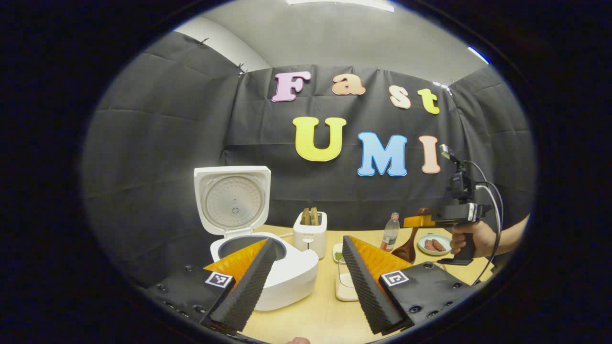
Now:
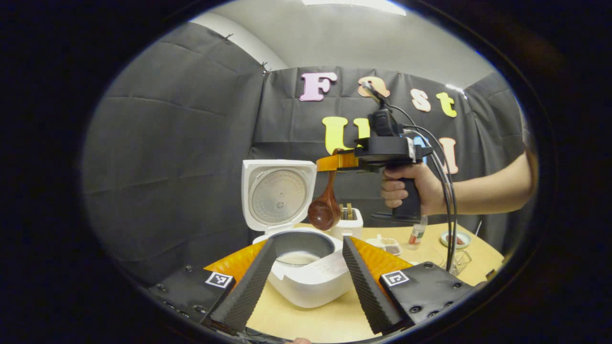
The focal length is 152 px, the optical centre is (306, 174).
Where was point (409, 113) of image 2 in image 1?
[385, 110]
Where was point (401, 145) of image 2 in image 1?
moved
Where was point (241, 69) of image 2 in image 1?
[215, 72]
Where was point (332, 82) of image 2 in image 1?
[305, 81]
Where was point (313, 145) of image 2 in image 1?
[283, 147]
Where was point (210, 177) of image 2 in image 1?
[184, 182]
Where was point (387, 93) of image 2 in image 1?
[362, 91]
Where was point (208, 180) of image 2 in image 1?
[181, 184]
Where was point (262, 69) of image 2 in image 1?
[239, 71]
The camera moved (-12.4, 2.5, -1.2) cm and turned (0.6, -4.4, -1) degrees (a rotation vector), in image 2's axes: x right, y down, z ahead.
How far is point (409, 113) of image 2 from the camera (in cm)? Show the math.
Same point in image 1: (385, 110)
Lens distortion: too large to triangulate
Depth ≈ 87.9 cm
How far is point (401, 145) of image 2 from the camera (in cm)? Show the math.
Same point in image 1: it moved, so can't triangulate
Depth ≈ 14.8 cm
